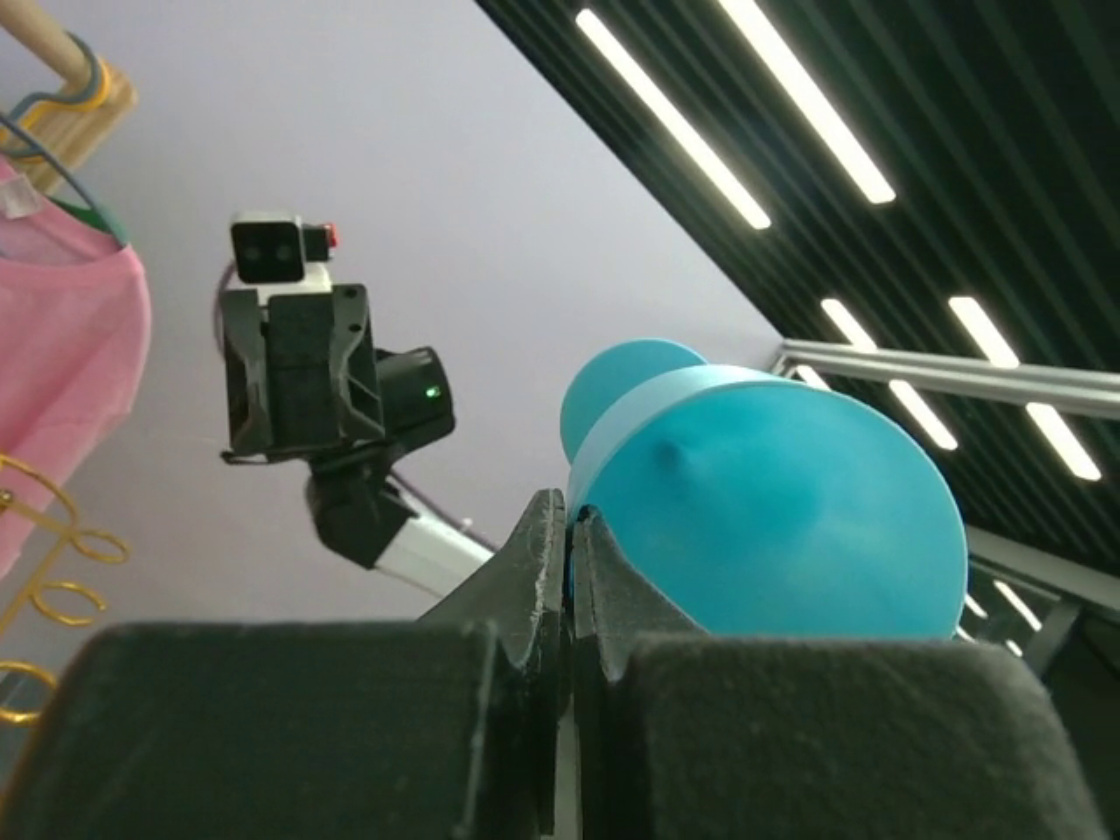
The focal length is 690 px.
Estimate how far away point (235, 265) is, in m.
0.43
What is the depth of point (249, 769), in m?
0.03
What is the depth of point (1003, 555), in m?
4.00
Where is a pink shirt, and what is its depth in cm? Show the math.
Pixel: (76, 314)
Endpoints: (75, 219), (75, 469)
Size in the image = 469 − 219 = 250 px
True size ≈ 21.5 cm
Distance from the camera = focal length × true size ÷ size in the image = 690 × 21.5 ÷ 250 = 59.3 cm
